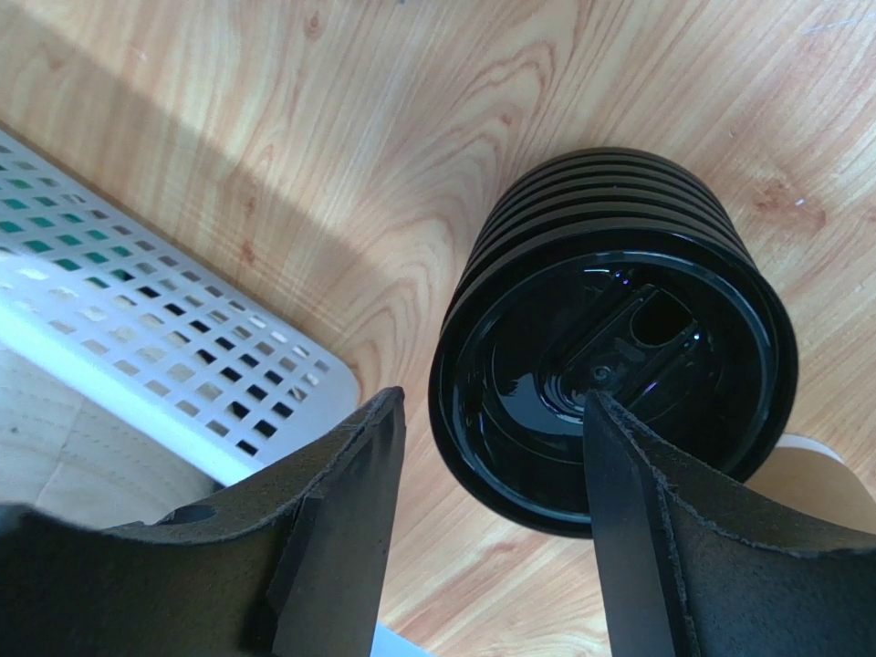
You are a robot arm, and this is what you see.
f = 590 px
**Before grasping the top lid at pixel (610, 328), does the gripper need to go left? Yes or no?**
no

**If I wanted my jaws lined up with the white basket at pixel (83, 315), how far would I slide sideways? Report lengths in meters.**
0.120m left

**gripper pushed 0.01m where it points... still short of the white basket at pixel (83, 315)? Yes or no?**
yes

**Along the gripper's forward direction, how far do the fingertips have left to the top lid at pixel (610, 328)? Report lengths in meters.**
about 0.015m

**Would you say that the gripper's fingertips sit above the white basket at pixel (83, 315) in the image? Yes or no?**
no

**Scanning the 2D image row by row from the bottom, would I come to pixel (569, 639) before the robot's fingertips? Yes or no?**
yes

